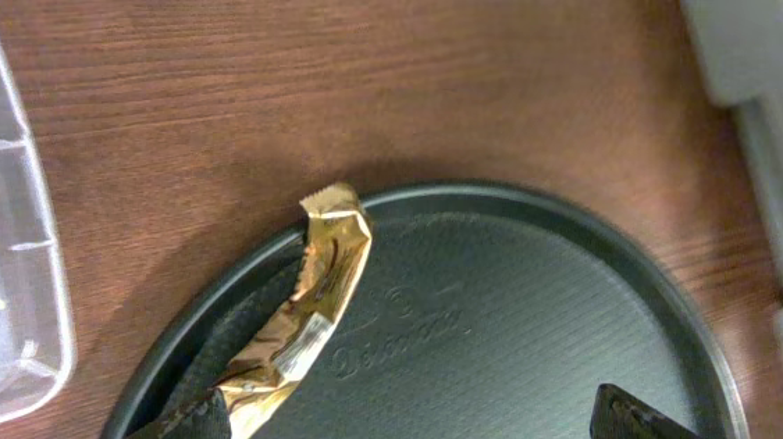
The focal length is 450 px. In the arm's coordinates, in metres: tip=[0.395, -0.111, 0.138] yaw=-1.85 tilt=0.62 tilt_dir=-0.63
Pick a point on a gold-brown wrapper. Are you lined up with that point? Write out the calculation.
Gold-brown wrapper: pixel (269, 367)
Spot straight below the gripper: (342, 348)
Offset right in the picture ≈ -0.035 m
Offset up in the picture ≈ -0.006 m
Picture right, in the arm's axes = (cos(yaw), sin(yaw)) = (cos(-1.85), sin(-1.85)) = (-0.276, -0.961)
Picture up, in the arm's axes = (-sin(yaw), cos(yaw)) = (0.961, -0.276)
Move = offset right * picture right + offset up * picture up = -0.035 * (-0.276, -0.961) + (-0.006) * (0.961, -0.276) = (0.004, 0.035) m
New position = tip + move = (0.395, -0.111) + (0.004, 0.035) = (0.399, -0.076) m
Distance to move = sqrt(0.004^2 + 0.035^2) = 0.035 m
Lined up (within 0.02 m)? 0.035 >= 0.02, so no
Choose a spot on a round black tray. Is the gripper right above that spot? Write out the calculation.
Round black tray: pixel (516, 310)
Spot straight below the gripper: (342, 348)
Offset right in the picture ≈ 0.099 m
Offset up in the picture ≈ 0.021 m
Picture right, in the arm's axes = (cos(yaw), sin(yaw)) = (cos(-1.85), sin(-1.85)) = (-0.276, -0.961)
Picture up, in the arm's axes = (-sin(yaw), cos(yaw)) = (0.961, -0.276)
Move = offset right * picture right + offset up * picture up = 0.099 * (-0.276, -0.961) + 0.021 * (0.961, -0.276) = (-0.007, -0.101) m
New position = tip + move = (0.395, -0.111) + (-0.007, -0.101) = (0.388, -0.212) m
Distance to move = sqrt((-0.007)^2 + (-0.101)^2) = 0.101 m
Lined up (within 0.02 m)? 0.101 >= 0.02, so no
